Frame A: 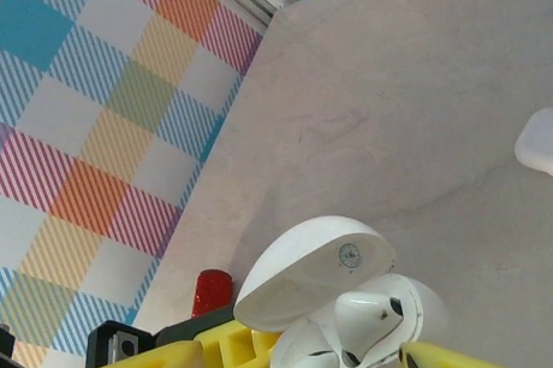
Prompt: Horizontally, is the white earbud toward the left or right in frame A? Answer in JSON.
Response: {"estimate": "right"}

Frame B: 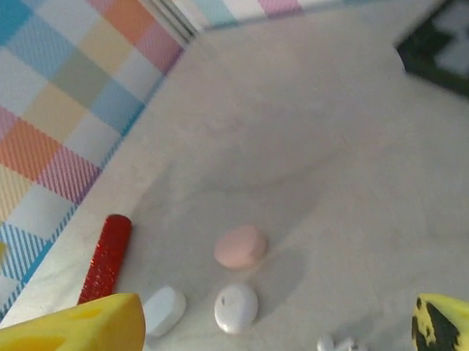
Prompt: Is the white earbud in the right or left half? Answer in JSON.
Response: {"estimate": "right"}

